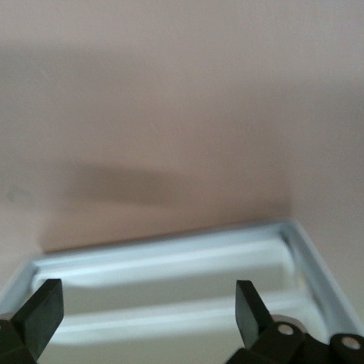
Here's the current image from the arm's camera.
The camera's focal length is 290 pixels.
Range to the pale rimmed drawer tray located at column 165, row 254?

~11.4 in

What depth does the camera see pixel column 177, row 103 at?

~9.3 in

So how far away from us is pixel column 261, row 146 in this picture?

~10.0 in

Estimate depth: pixel column 245, row 56.

~8.6 in

Which one is farther, camera-wise: pixel column 291, row 185 or pixel column 103, row 92?

pixel column 291, row 185

In this picture, how far from the camera is pixel column 343, row 127?

~9.6 in

Give the depth of pixel column 248, row 130 relative to the camera.

~9.7 in

